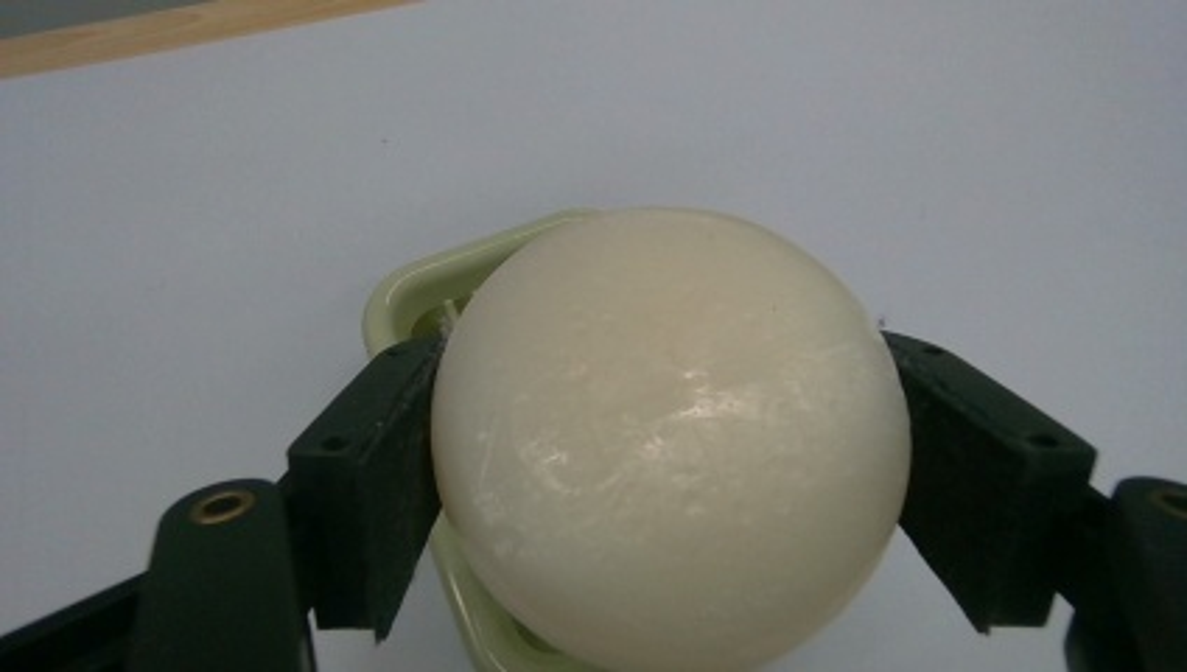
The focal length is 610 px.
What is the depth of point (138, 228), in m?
0.22
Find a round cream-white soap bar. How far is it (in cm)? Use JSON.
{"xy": [673, 435], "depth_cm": 7.1}
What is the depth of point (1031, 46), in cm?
28.3
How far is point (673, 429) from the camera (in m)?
0.07
